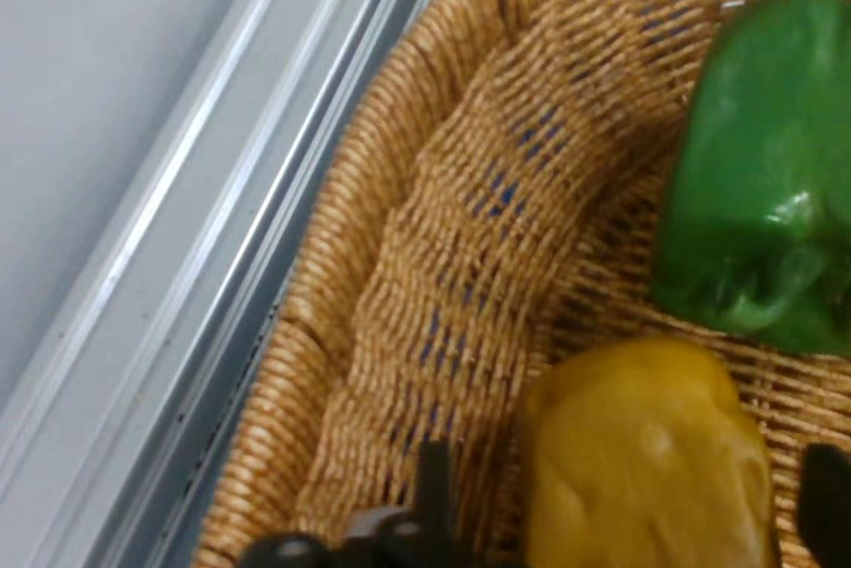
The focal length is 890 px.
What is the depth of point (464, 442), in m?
0.23
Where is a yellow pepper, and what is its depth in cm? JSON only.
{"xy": [645, 472], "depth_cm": 18.3}
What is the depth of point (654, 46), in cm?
25.6
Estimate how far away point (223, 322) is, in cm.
34.2
